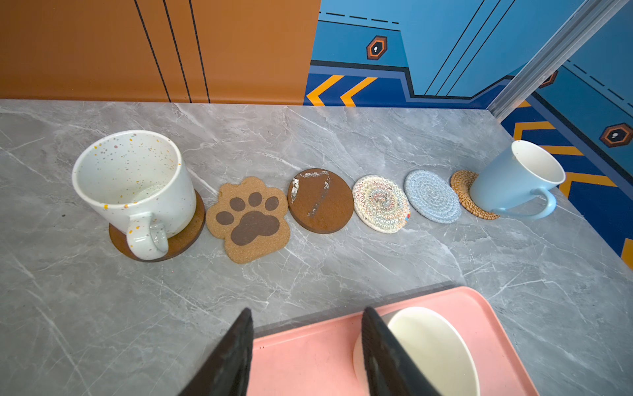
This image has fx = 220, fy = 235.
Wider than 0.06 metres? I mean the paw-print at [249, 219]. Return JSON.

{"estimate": true}

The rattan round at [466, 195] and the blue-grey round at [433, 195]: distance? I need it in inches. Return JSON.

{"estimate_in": 3.1}

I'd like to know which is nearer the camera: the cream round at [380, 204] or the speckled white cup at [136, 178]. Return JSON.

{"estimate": "speckled white cup"}

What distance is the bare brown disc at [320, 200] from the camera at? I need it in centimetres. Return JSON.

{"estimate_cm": 35.2}

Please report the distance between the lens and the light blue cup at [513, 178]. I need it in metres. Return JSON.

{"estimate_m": 0.346}

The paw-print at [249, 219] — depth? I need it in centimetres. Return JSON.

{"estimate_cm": 31.8}

